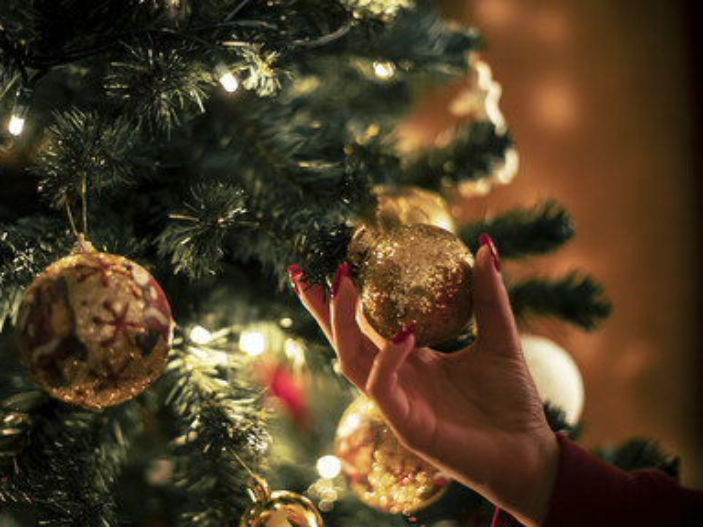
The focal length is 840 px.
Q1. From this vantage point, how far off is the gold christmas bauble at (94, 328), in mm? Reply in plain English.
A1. From where the picture was taken, the gold christmas bauble at (94, 328) is about 369 mm away.

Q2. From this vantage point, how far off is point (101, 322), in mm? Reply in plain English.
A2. From where the picture was taken, point (101, 322) is about 369 mm away.

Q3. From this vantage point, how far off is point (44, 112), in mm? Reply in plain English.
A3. From where the picture was taken, point (44, 112) is about 518 mm away.

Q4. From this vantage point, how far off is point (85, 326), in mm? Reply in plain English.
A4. From where the picture was taken, point (85, 326) is about 368 mm away.

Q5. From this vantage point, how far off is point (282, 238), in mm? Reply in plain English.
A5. From where the picture was taken, point (282, 238) is about 442 mm away.

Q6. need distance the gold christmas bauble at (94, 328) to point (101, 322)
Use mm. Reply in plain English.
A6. The vector from the gold christmas bauble at (94, 328) to point (101, 322) has a length of 4 mm.

